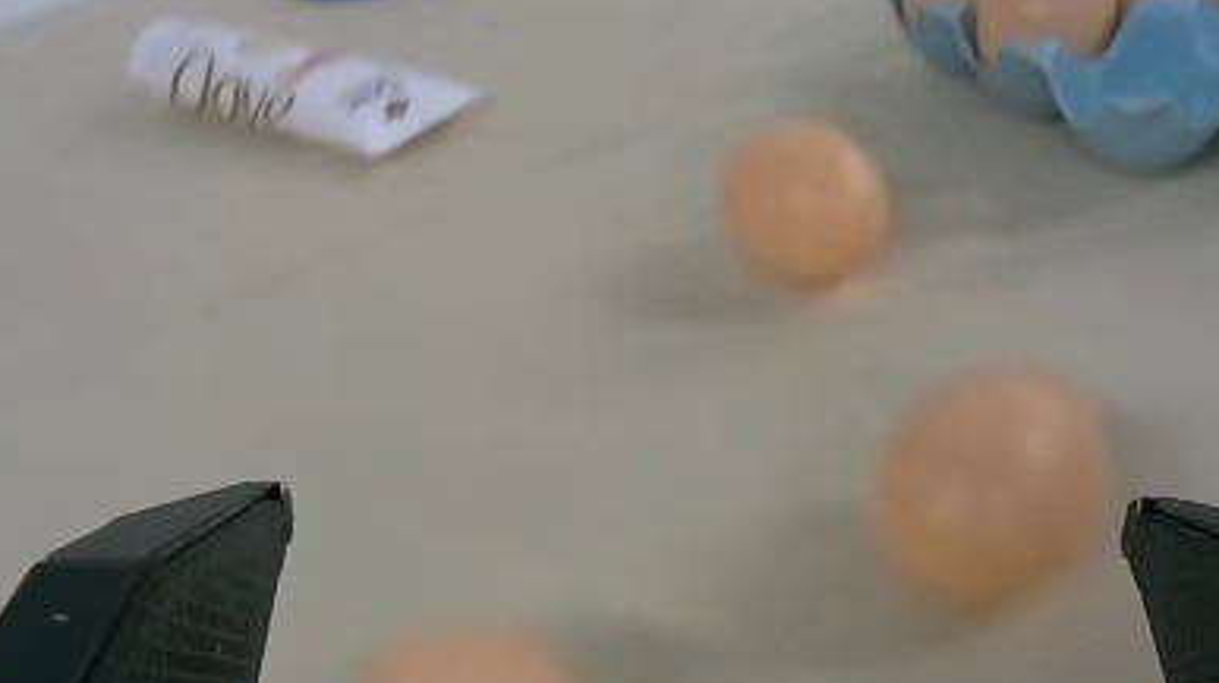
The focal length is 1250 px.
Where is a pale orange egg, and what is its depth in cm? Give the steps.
Pixel: (801, 190)
Edges: (742, 142), (867, 267)
Apparent size = sqrt((867 - 742)^2 + (267 - 142)^2) = 177 px
True size ≈ 4.4 cm
Distance = focal length * true size / apparent size = 1250 * 4.4 / 177 = 31.1 cm
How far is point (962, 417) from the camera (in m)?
0.21
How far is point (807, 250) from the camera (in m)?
0.30
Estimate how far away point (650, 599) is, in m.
0.23
